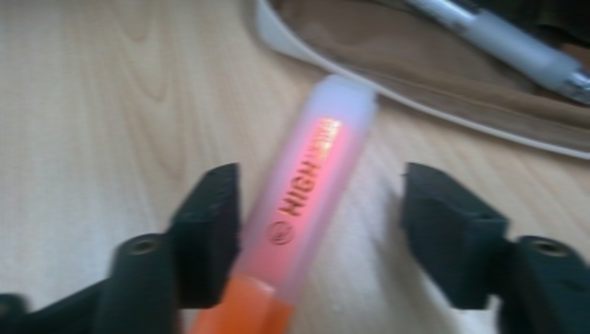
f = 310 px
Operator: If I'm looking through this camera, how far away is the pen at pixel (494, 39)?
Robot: 12cm
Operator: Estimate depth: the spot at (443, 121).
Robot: 12cm
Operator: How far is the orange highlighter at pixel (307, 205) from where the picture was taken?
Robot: 10cm
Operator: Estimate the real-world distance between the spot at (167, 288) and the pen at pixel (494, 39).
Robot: 14cm
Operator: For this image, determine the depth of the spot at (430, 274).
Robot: 8cm
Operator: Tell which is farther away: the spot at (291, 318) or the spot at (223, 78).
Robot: the spot at (223, 78)
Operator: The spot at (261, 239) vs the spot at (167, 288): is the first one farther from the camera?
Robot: yes
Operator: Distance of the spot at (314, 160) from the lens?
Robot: 10cm
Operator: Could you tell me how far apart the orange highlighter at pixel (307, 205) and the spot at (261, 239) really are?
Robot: 2cm
